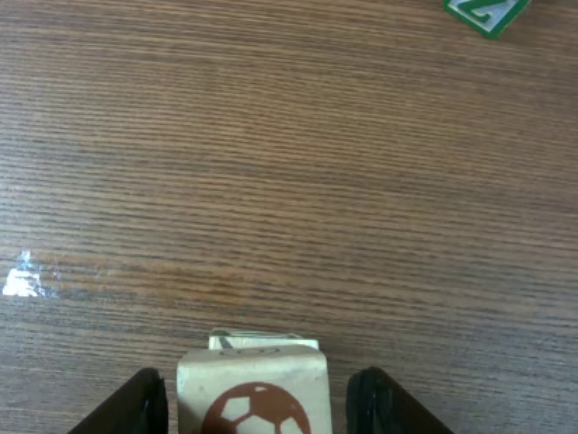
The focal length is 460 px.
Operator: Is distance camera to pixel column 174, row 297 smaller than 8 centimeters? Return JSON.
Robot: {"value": false}
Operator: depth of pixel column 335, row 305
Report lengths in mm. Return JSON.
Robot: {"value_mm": 186}
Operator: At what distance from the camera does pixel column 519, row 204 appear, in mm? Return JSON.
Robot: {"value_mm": 204}
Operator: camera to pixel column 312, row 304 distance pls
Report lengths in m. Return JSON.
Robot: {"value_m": 0.185}
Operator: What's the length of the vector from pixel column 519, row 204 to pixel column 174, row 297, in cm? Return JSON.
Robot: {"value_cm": 15.3}
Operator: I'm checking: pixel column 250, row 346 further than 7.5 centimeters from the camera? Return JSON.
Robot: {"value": true}
